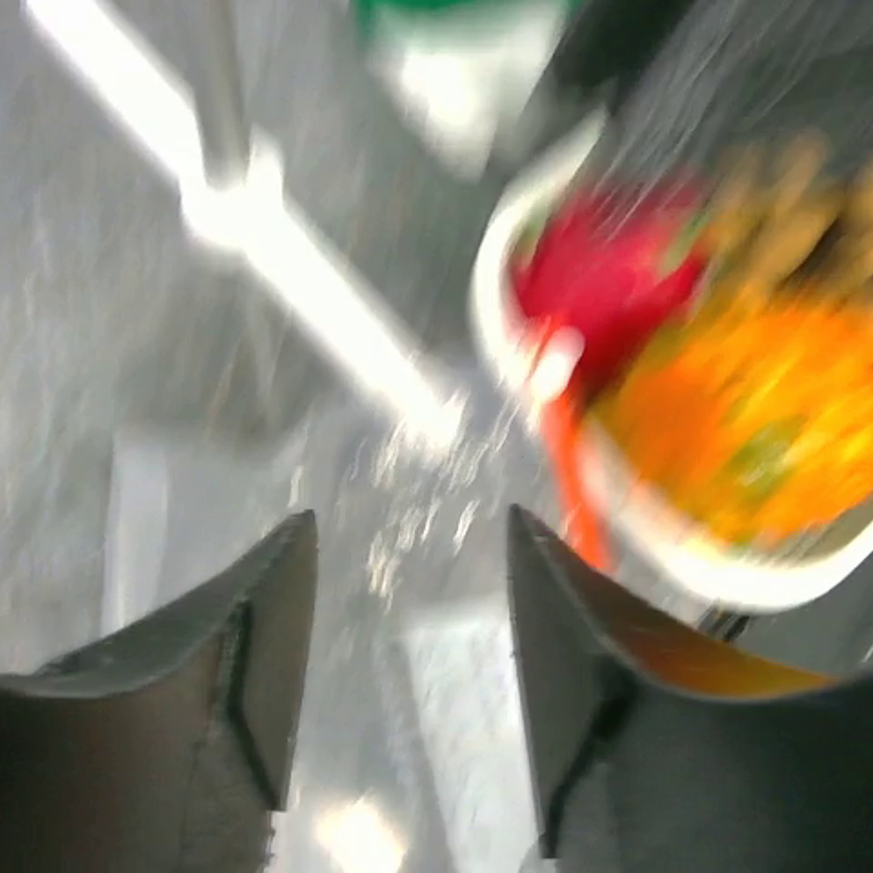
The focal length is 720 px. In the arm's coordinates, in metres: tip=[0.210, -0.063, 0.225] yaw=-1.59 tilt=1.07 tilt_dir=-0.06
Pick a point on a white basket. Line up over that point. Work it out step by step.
White basket: at (737, 581)
Spot straight below the gripper: (380, 559)
Offset right in the image ≈ 0.154 m
Offset up in the image ≈ -0.012 m
Image right, in the arm's axes = (cos(yaw), sin(yaw)) = (cos(-1.59), sin(-1.59)) = (-0.019, -1.000)
Image up, in the arm's axes = (-sin(yaw), cos(yaw)) = (1.000, -0.019)
Move = offset right × image right + offset up × image up = 0.154 × (-0.019, -1.000) + (-0.012) × (1.000, -0.019) = (-0.015, -0.154) m
New position = tip + move = (0.210, -0.063) + (-0.015, -0.154) = (0.195, -0.217) m
Distance to move = √((-0.015)² + (-0.154)²) = 0.155 m
Lined up to begin with (within 0.02 m)? 0.155 ≥ 0.02, so no
